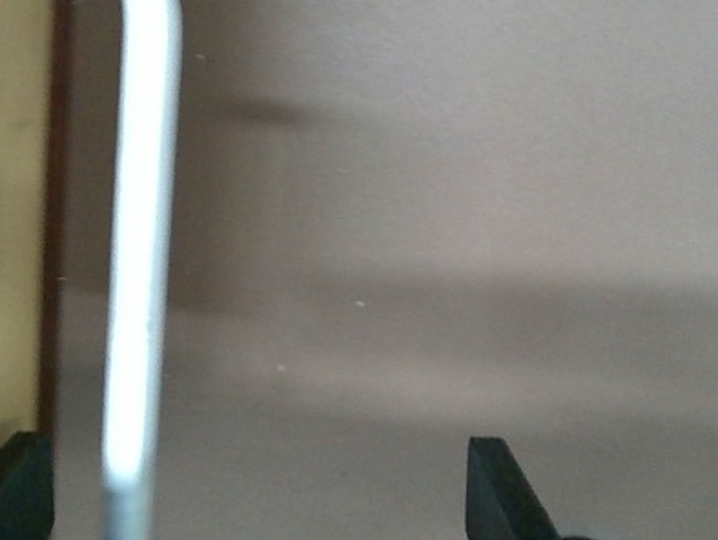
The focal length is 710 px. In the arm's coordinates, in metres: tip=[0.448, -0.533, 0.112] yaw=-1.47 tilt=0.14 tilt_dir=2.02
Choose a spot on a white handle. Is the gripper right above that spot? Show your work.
White handle: at (137, 274)
Spot straight below the gripper: (320, 301)
Gap right in the picture ≈ -0.019 m
Gap up in the picture ≈ 0.049 m
Picture right, in the arm's axes = (cos(yaw), sin(yaw)) = (cos(-1.47), sin(-1.47)) = (0.101, -0.995)
Picture up, in the arm's axes = (-sin(yaw), cos(yaw)) = (0.995, 0.101)
Move = gap right * picture right + gap up * picture up = -0.019 * (0.101, -0.995) + 0.049 * (0.995, 0.101) = (0.047, 0.024) m
Target = tip + move = (0.448, -0.533) + (0.047, 0.024) = (0.495, -0.509) m
Distance to move = sqrt(0.047^2 + 0.024^2) = 0.053 m
Lined up (within 0.02 m)? 0.053 >= 0.02, so no
